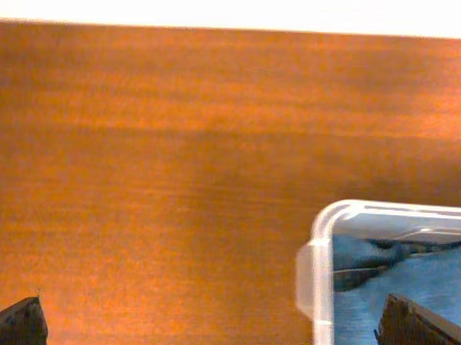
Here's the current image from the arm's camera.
What forward distance along the gripper's axis separates the fingertips from the container at (x=360, y=218) (inches)? Leave out the unit. 6.2
From the jaws, how far left or right is the container at (x=360, y=218) (inches)? Leave out the unit. Use signs: + is right. 4.3
